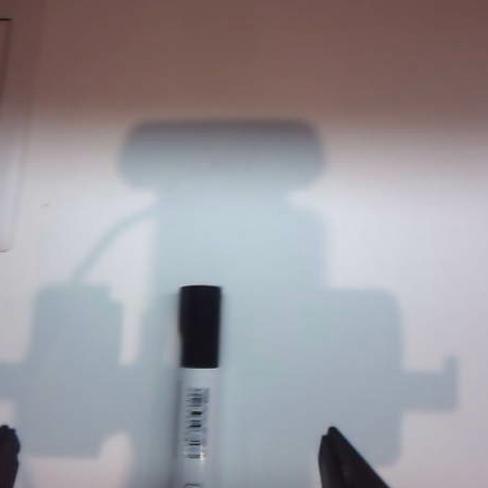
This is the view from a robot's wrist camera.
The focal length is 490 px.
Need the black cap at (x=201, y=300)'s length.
Roughly 3.0cm
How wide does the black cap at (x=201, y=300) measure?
Roughly 1.5cm
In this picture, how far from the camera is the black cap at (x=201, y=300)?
Roughly 18.5cm
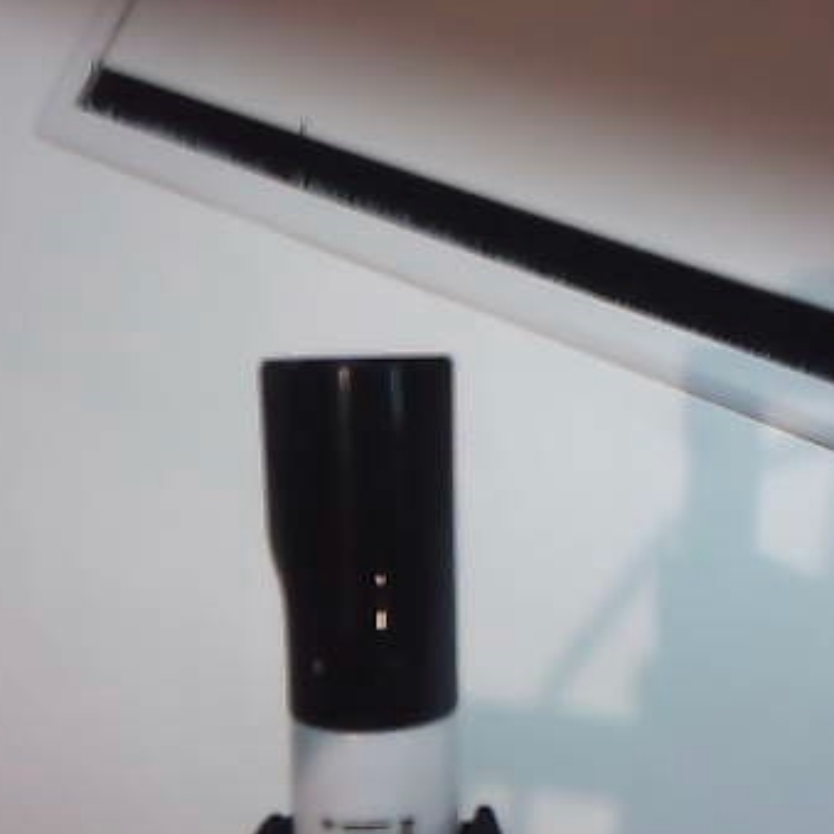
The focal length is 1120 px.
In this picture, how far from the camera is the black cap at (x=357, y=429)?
Roughly 8.8cm
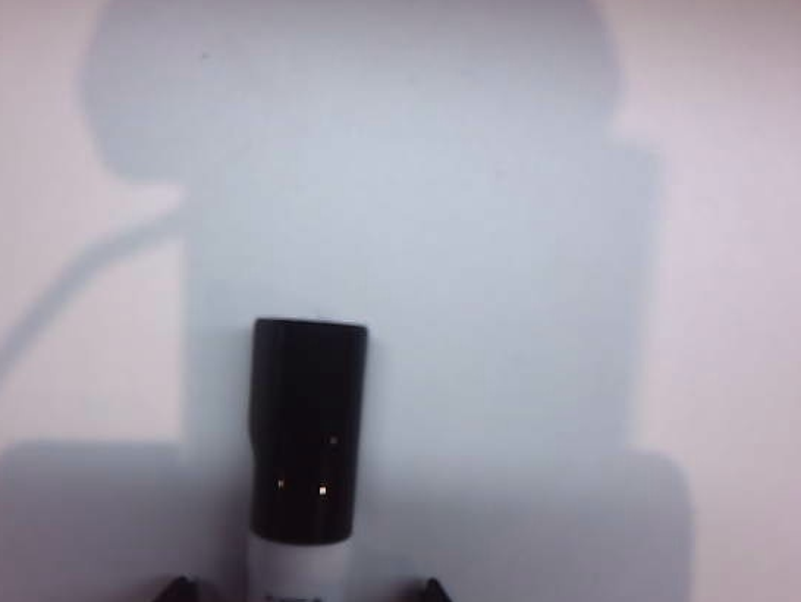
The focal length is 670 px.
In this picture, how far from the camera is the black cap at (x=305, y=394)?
Roughly 8.8cm
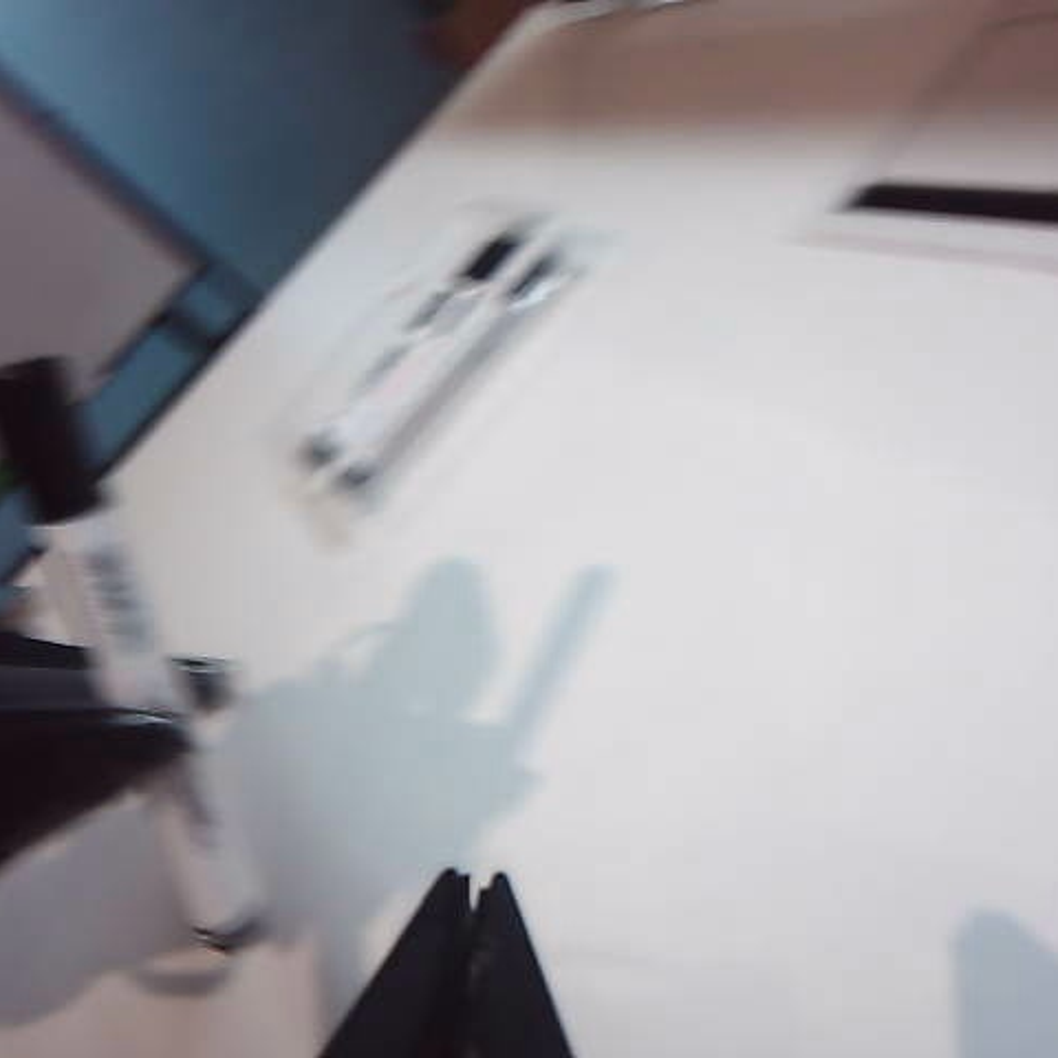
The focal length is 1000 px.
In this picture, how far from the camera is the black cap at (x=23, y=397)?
Roughly 19.0cm
